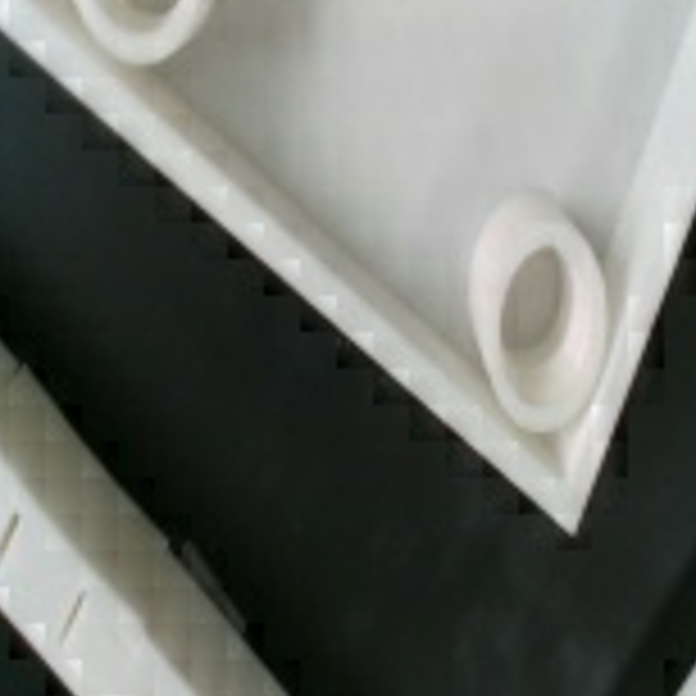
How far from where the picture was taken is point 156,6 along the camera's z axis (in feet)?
0.648

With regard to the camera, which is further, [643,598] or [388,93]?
[643,598]

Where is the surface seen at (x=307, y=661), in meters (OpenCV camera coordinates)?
(-0.013, 0.057, 0.231)

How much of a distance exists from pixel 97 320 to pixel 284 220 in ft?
0.203

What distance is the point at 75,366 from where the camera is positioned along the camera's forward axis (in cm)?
21.6

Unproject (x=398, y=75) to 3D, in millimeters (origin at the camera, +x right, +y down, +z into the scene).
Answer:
(14, -43, 201)

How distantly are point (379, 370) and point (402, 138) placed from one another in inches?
1.56

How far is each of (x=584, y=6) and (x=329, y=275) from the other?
0.084m

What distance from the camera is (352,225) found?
207mm

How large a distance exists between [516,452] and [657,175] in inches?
2.29

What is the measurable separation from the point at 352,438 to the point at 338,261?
38 millimetres

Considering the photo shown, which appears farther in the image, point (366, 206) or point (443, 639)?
point (443, 639)

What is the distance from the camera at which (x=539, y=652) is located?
231mm

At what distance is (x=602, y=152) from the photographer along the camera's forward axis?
0.204 m

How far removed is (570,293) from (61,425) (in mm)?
147

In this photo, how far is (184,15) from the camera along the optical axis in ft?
0.573

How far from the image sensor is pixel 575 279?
19.3 cm

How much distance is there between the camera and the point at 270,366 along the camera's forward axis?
216mm

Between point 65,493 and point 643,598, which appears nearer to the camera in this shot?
point 65,493

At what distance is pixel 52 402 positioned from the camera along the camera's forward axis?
217 millimetres

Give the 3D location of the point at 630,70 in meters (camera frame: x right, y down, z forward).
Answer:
(0.080, -0.045, 0.201)
